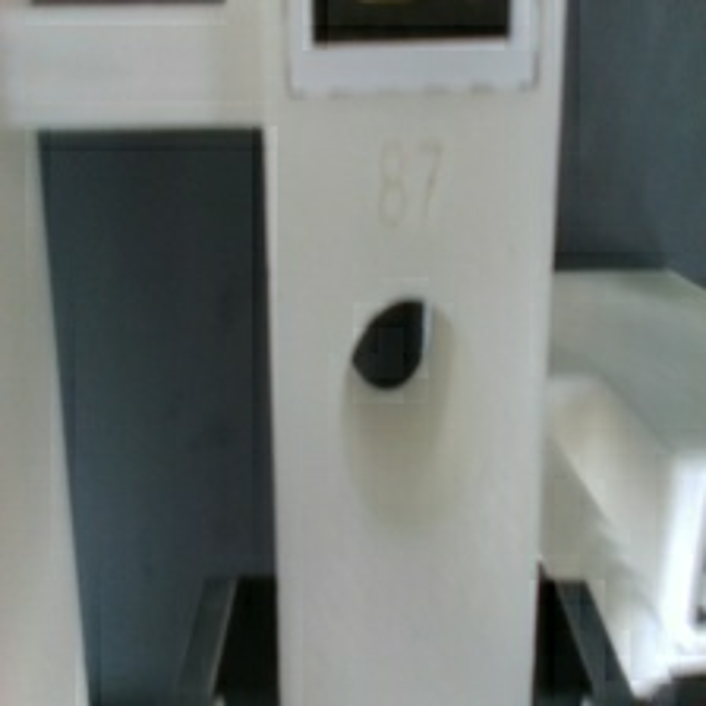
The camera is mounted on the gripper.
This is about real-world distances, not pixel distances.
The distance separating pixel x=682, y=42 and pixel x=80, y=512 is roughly 257 mm.
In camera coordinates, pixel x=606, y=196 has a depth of 198 mm.
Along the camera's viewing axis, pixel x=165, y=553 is 206 mm out.
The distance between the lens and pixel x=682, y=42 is 191 mm.
